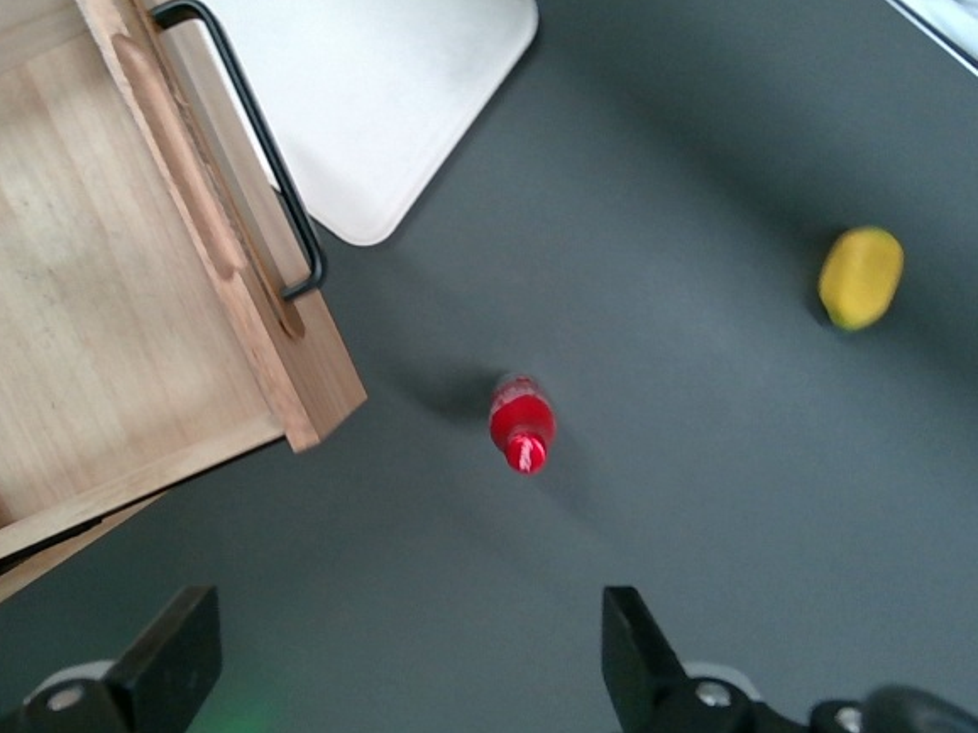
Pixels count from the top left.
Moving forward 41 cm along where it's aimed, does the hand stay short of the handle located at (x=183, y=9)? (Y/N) N
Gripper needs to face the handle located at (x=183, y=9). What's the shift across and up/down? Left 13 cm; up 22 cm
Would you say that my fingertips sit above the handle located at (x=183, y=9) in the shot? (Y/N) N
